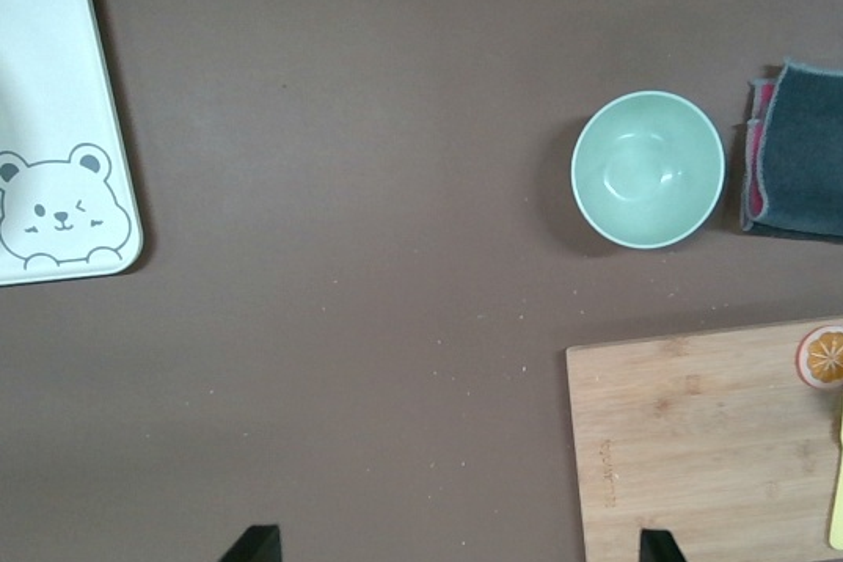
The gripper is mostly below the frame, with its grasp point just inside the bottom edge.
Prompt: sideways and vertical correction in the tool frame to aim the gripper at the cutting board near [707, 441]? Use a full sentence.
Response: To center the cutting board near [707, 441] on the tool axis, the gripper moves 19.9 centimeters right and 9.5 centimeters down.

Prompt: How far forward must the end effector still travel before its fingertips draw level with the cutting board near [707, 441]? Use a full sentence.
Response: In the gripper's forward direction, the gap from the tips to the cutting board near [707, 441] measures 38.4 centimeters.

